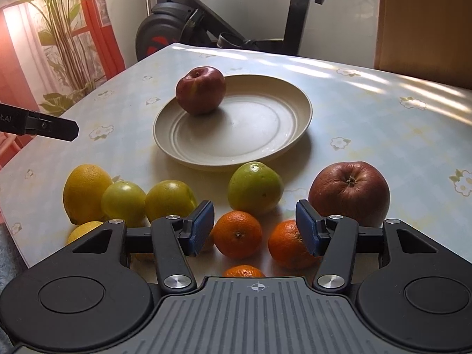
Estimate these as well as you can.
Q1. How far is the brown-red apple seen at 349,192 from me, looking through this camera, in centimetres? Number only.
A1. 17.4

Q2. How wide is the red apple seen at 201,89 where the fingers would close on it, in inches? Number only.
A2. 2.7

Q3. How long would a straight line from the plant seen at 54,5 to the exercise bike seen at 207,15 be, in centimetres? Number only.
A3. 58.1

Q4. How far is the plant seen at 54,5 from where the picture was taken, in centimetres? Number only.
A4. 54.3

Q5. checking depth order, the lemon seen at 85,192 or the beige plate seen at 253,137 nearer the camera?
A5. lemon

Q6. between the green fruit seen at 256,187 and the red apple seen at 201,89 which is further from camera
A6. red apple

